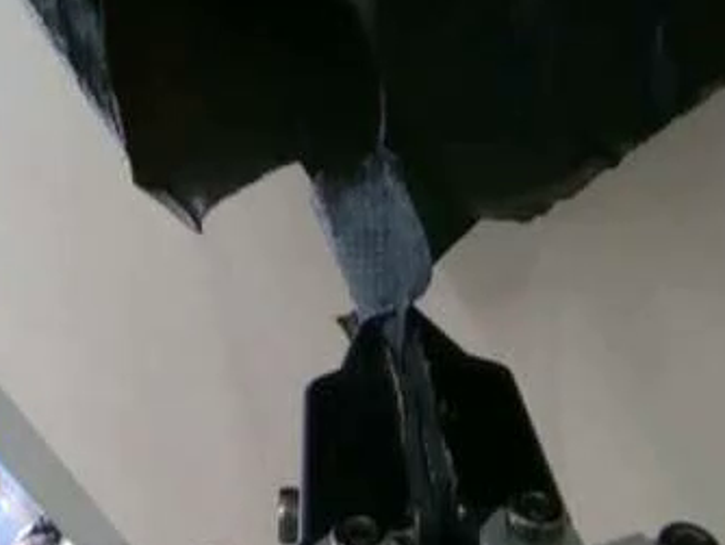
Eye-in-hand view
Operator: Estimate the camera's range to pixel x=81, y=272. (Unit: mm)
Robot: 529 millimetres
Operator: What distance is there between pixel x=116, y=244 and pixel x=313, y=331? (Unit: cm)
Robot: 15.4 centimetres
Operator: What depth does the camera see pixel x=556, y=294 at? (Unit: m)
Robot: 0.406 metres
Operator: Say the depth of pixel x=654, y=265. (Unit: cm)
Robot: 38.0 centimetres
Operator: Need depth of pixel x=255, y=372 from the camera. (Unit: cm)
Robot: 51.5 centimetres
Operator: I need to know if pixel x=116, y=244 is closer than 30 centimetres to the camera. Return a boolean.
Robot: false
